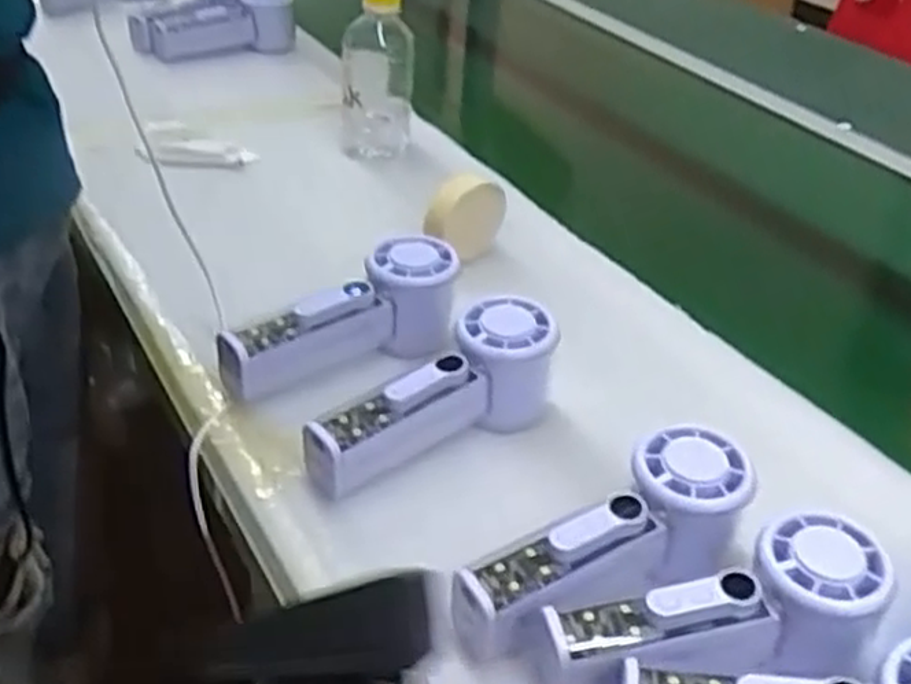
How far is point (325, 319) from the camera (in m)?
0.556
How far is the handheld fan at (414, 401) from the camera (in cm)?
52.6
